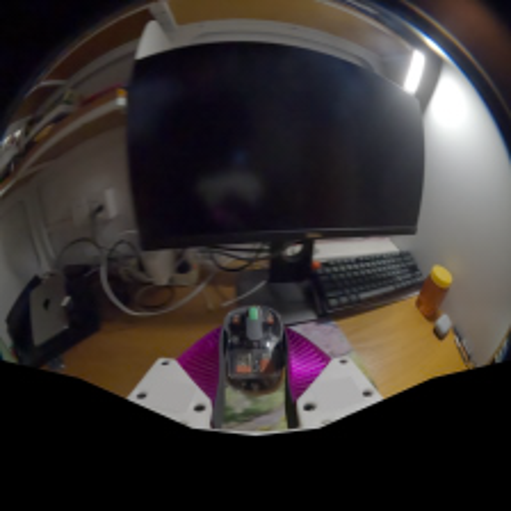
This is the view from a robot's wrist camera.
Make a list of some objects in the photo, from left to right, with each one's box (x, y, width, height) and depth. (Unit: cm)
- white wall outlet: [89, 187, 30, 34]; 43.6 cm
- black computer monitor: [128, 41, 296, 210]; 23.0 cm
- mouse pad: [221, 379, 66, 52]; 22.9 cm
- black keyboard: [313, 251, 111, 64]; 40.0 cm

